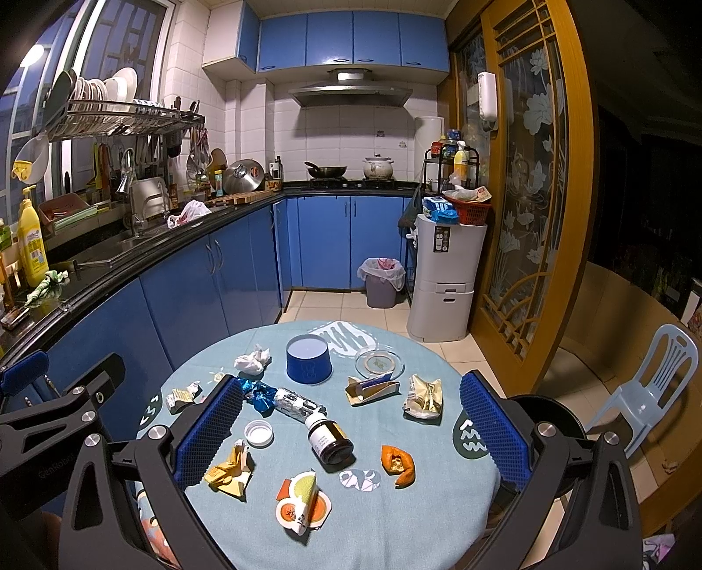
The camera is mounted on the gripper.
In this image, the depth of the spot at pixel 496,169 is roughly 1133 millimeters.
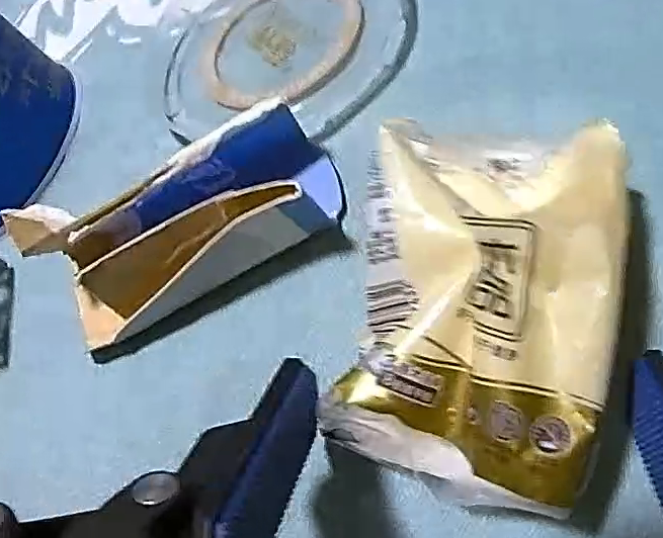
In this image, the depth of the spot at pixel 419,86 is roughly 161 millimeters.
